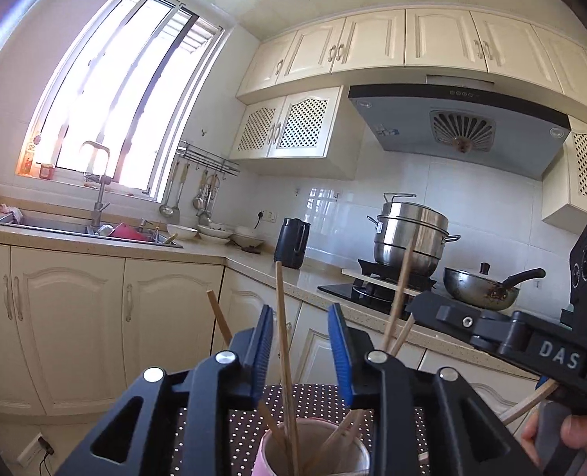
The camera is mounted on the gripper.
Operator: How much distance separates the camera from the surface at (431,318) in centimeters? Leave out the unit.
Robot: 10.8
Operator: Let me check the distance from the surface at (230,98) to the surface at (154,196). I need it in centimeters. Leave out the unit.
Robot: 80.8
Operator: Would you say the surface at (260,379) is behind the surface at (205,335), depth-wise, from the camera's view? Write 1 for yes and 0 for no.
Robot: 0
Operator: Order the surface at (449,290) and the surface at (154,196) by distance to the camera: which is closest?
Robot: surface at (449,290)
